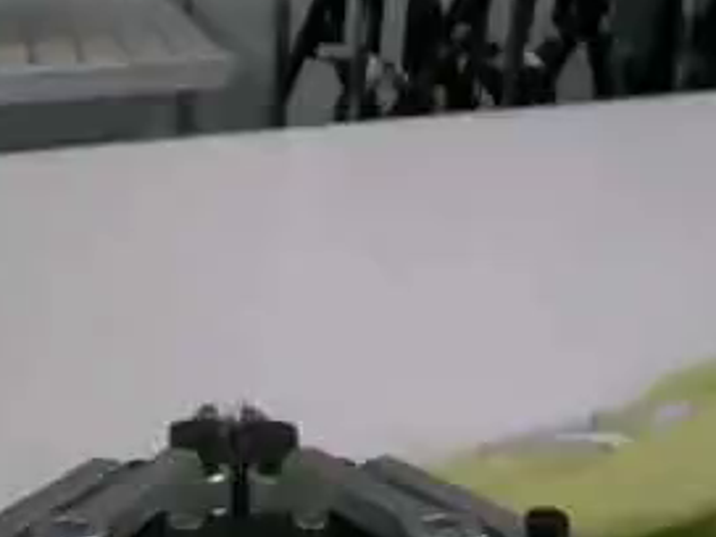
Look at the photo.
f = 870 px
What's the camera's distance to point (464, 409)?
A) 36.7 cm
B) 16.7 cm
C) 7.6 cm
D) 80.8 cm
A
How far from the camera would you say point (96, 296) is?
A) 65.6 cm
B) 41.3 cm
B
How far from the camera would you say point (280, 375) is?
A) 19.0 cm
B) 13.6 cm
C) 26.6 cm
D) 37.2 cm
D
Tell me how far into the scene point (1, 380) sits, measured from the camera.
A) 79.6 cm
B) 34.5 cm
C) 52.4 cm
B
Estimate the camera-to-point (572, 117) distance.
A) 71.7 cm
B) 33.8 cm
A
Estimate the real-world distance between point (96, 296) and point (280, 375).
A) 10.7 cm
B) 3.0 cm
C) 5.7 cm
A
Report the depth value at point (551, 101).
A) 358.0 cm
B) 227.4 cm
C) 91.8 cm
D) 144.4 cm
D
